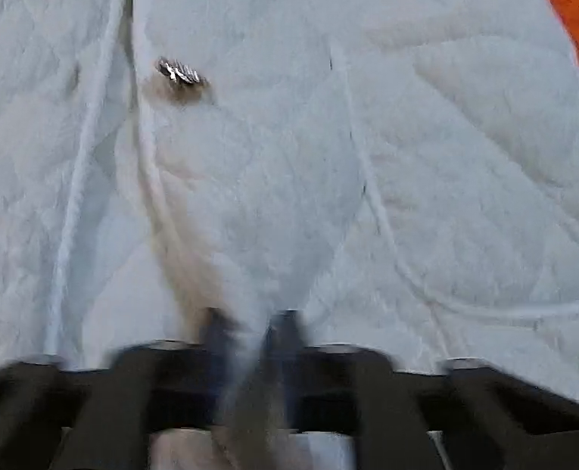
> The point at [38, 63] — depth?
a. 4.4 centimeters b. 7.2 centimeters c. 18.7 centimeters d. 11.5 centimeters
c
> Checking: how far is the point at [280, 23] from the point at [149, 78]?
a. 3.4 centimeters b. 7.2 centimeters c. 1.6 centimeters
b
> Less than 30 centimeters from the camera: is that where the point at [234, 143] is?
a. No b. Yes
b
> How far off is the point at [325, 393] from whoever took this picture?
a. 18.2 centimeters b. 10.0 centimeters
b
